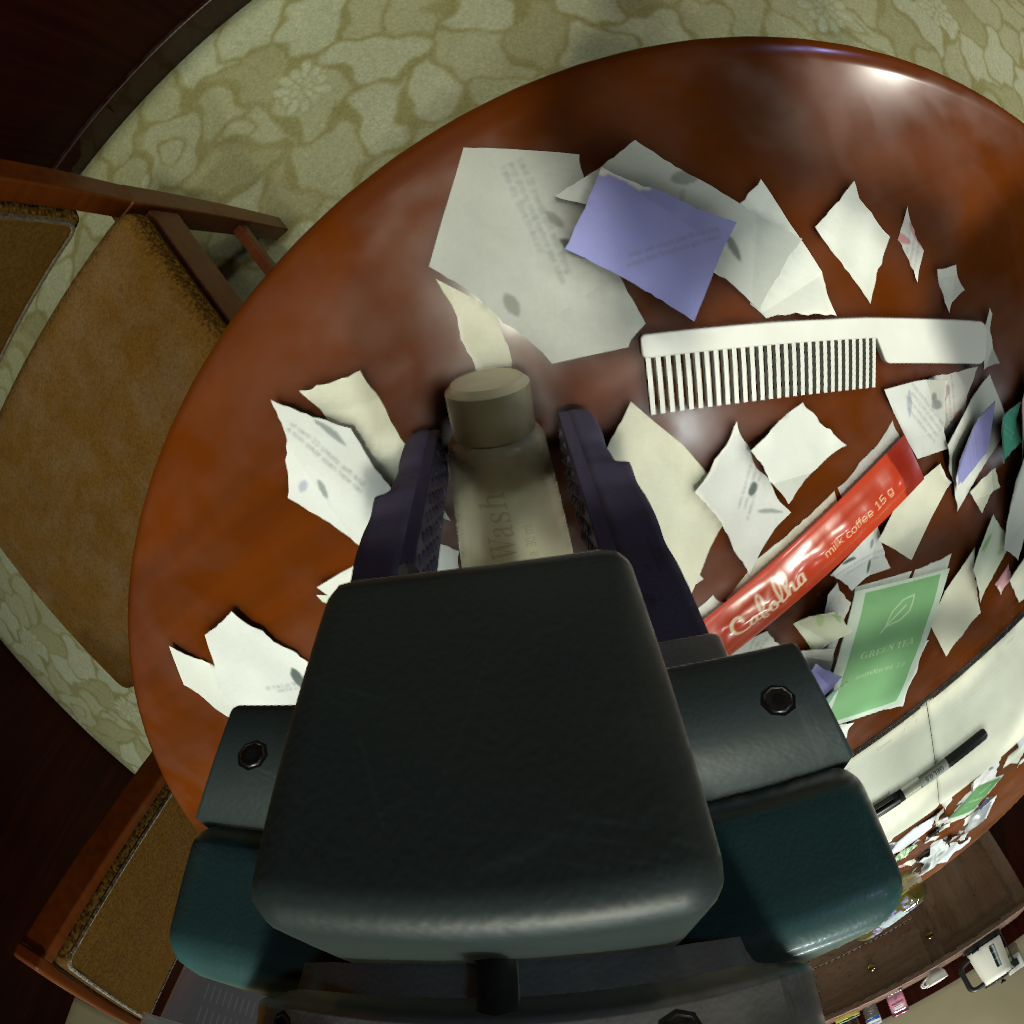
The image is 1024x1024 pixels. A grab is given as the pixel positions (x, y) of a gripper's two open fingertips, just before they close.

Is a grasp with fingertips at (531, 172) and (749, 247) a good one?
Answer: Yes

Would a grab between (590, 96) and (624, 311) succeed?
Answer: No

